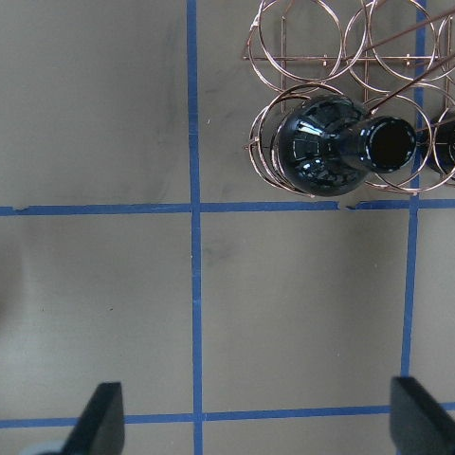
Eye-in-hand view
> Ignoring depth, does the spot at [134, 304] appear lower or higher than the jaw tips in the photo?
higher
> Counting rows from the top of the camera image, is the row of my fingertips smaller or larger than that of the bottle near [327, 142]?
larger
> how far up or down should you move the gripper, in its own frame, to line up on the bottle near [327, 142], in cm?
10.1 up
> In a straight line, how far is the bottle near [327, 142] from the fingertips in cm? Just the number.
17.3
